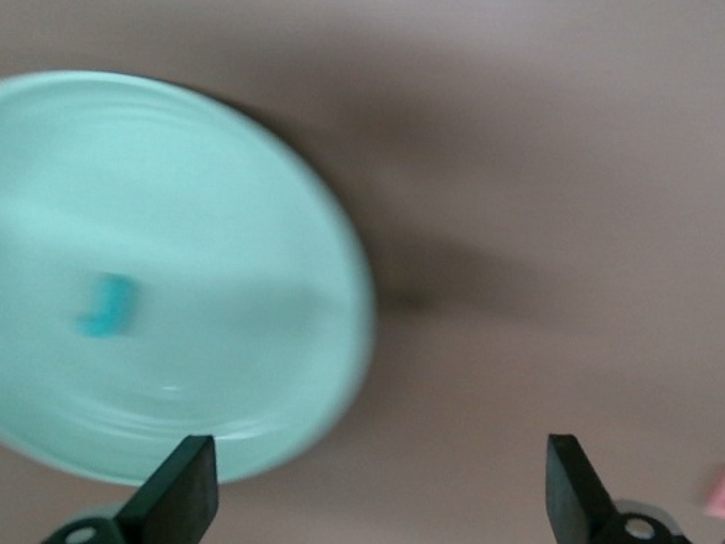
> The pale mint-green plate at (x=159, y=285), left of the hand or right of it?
left
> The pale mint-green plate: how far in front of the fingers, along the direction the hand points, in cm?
10 cm
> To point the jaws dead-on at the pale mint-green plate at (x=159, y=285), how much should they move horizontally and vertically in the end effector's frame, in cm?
left 11 cm, up 3 cm
